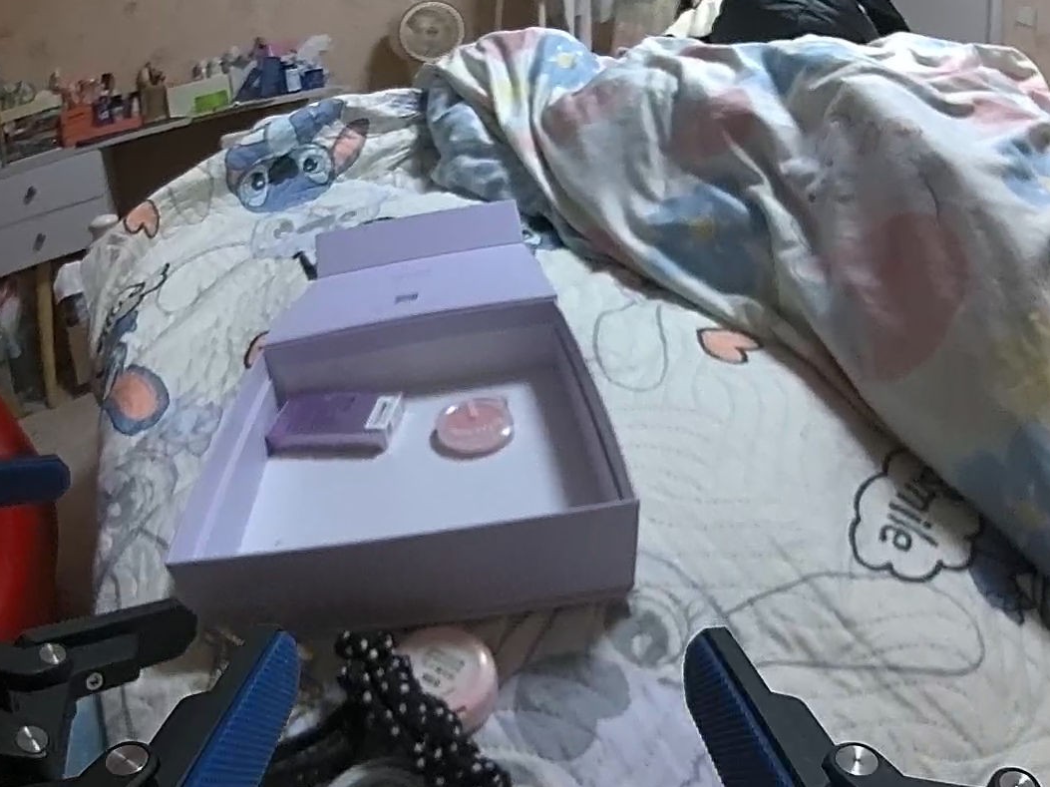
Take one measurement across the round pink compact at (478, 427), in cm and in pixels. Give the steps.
Actual size ≈ 5.3 cm
Endpoints: (432, 434), (513, 422)
Size in the image = √((513 − 432)² + (434 − 422)²) = 82 px
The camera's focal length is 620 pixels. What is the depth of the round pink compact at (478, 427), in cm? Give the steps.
Distance from the camera = focal length × actual size ÷ size in the image = 620 × 5.3 ÷ 82 = 40.1 cm
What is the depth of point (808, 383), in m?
0.419
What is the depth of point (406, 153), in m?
0.891
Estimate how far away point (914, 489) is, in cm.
34.1
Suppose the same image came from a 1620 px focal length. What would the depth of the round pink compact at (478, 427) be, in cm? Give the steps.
Distance from the camera = focal length × actual size ÷ size in the image = 1620 × 5.3 ÷ 82 = 104.7 cm
